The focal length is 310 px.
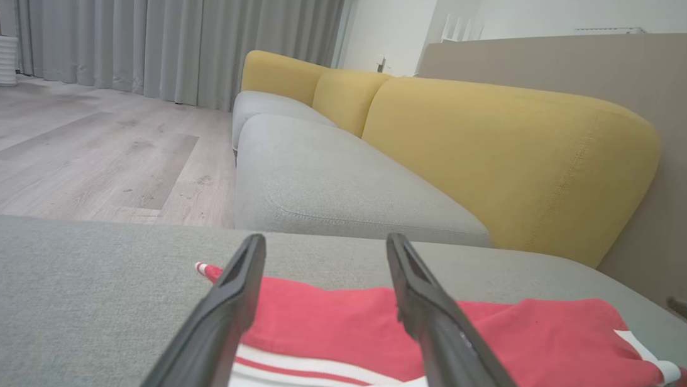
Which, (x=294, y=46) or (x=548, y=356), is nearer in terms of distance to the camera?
(x=548, y=356)

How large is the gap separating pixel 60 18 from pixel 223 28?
4.665ft

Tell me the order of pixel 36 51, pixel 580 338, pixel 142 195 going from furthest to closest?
pixel 36 51 > pixel 142 195 > pixel 580 338

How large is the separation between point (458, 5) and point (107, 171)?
6.402 feet

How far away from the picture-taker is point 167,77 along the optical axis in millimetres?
3035

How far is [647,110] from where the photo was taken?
2.626ft

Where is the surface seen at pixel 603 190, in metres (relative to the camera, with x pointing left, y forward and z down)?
(-0.567, 0.691, -0.006)

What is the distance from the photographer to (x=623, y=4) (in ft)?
3.725

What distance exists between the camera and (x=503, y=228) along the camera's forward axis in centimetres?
76.5

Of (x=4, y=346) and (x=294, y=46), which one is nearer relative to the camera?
(x=4, y=346)

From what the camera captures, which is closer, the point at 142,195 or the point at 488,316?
the point at 488,316

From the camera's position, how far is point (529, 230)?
72.2 cm

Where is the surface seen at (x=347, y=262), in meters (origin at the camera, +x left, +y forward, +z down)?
(-0.004, 0.340, 0.078)

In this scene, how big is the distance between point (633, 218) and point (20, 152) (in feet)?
7.045

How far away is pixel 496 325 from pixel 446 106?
918 millimetres

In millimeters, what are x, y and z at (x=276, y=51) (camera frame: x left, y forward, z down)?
(707, 3283, -1477)

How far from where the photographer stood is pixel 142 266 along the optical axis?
249 mm

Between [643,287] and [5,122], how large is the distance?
2.645m

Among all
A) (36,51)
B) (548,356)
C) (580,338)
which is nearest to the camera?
(548,356)

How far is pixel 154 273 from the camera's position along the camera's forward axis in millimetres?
242

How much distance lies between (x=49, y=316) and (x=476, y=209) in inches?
34.13

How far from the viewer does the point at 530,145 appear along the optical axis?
74.6 cm

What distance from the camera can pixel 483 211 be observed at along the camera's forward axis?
827mm
